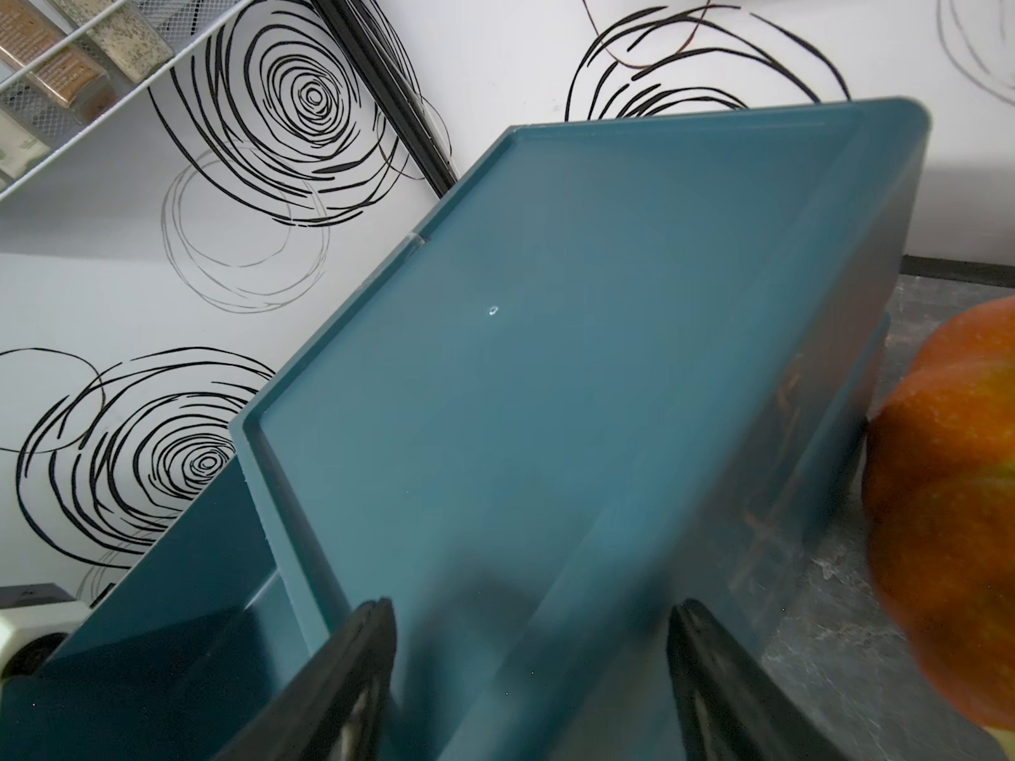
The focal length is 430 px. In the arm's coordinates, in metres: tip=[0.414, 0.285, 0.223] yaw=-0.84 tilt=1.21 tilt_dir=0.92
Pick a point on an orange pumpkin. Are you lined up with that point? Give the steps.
Orange pumpkin: at (1007, 489)
Where the gripper would land if lowered straight down: (533, 620)
Gap right in the picture: about 0.132 m
Gap up in the picture: about 0.044 m
Picture right, in the arm's axes = (cos(yaw), sin(yaw)) = (cos(-0.84), sin(-0.84)) = (0.667, -0.745)
Picture up, in the arm's axes = (-sin(yaw), cos(yaw)) = (0.745, 0.667)
Move = gap right * picture right + gap up * picture up = 0.132 * (0.667, -0.745) + 0.044 * (0.745, 0.667) = (0.121, -0.069) m
Target = tip + move = (0.414, 0.285) + (0.121, -0.069) = (0.535, 0.216) m
Distance to move = sqrt(0.121^2 + (-0.069)^2) = 0.139 m
Lined up (within 0.02 m)? 0.139 >= 0.02, so no
